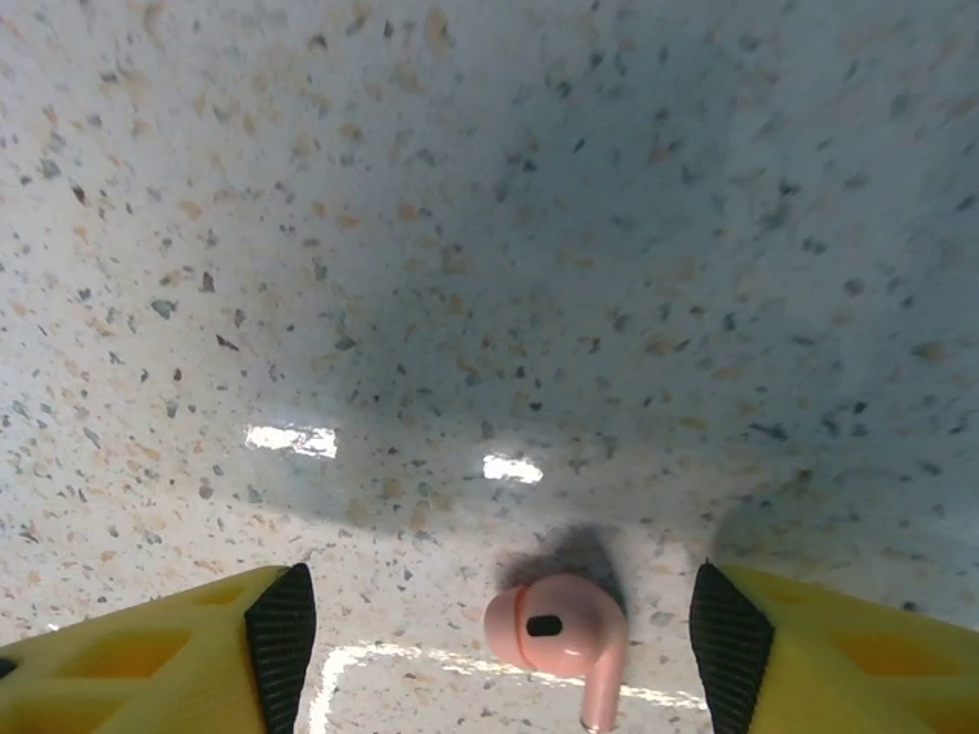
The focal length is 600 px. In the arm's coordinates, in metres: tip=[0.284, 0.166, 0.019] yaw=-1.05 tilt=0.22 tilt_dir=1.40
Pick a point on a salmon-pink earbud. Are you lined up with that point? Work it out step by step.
Salmon-pink earbud: pixel (559, 630)
Spot straight below the gripper: (509, 558)
Error right in the image ≈ 0.010 m
Error up in the image ≈ -0.003 m
Image right, in the arm's axes = (cos(yaw), sin(yaw)) = (cos(-1.05), sin(-1.05)) = (0.498, -0.867)
Image up, in the arm's axes = (-sin(yaw), cos(yaw)) = (0.867, 0.498)
Move = error right * image right + error up * image up = 0.010 * (0.498, -0.867) + (-0.003) * (0.867, 0.498) = (0.002, -0.010) m
Target = tip + move = (0.284, 0.166) + (0.002, -0.010) = (0.286, 0.156) m
Distance to move = sqrt(0.002^2 + (-0.010)^2) = 0.010 m
Lined up (within 0.02 m)? 0.010 < 0.02, so yes
